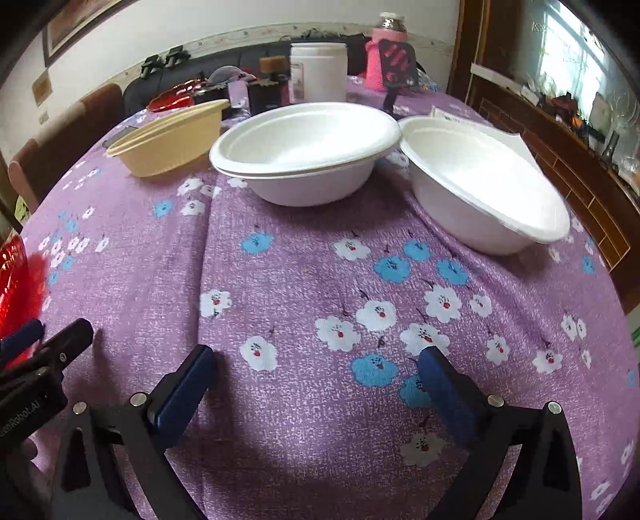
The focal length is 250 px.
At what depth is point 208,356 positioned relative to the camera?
101 mm

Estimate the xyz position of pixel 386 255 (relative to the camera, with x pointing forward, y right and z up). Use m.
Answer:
(0.148, 0.043, 0.013)

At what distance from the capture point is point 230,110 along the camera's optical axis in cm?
29.7

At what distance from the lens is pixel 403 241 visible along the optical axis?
15.5cm

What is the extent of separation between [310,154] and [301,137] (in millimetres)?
20

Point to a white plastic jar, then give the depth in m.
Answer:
(318,72), 0.255 m

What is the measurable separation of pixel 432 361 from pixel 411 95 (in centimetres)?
52.5

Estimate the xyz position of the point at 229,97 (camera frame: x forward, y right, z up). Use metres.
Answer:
(0.282, -0.132, 0.269)

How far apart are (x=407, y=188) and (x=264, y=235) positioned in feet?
0.372

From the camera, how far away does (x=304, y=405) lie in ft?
0.329

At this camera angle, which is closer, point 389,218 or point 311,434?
point 311,434

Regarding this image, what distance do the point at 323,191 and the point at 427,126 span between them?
0.411 ft

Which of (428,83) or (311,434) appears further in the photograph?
(428,83)

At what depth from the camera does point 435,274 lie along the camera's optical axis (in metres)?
0.140

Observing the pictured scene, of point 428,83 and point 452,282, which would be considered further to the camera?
point 428,83

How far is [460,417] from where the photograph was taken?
0.064 m

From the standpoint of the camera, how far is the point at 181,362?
0.109m

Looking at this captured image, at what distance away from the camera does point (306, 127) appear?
193 mm
